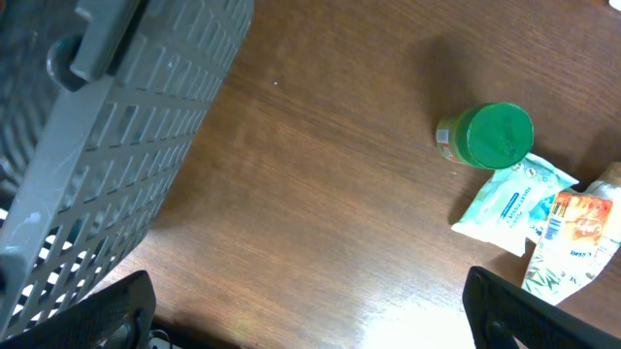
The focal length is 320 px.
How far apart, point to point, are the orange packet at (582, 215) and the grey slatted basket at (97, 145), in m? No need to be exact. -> 0.45 meters
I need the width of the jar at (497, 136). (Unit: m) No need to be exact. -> 0.06 meters
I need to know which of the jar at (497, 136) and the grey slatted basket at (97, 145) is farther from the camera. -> the jar
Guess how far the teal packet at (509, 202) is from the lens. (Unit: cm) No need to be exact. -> 36 centimeters
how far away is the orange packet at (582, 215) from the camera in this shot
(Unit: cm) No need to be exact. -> 34 centimeters
